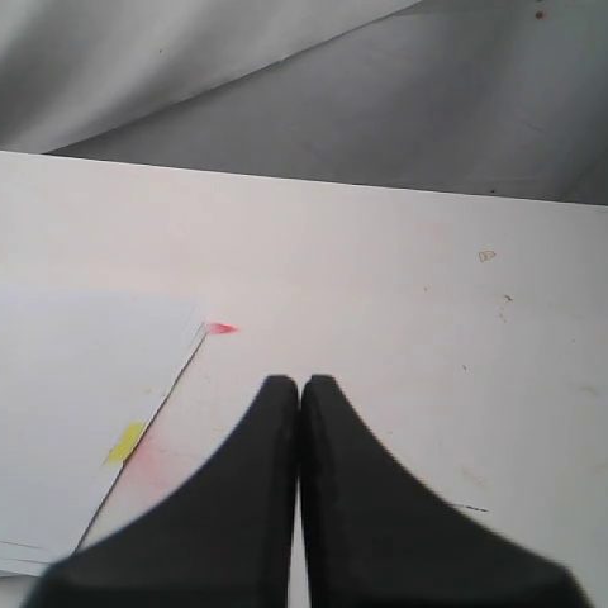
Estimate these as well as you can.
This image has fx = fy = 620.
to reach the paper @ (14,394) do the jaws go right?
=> Nope.
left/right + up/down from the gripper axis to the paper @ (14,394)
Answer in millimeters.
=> 171 millimeters to the left, then 131 millimeters down.
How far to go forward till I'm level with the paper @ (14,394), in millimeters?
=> 245 millimeters.
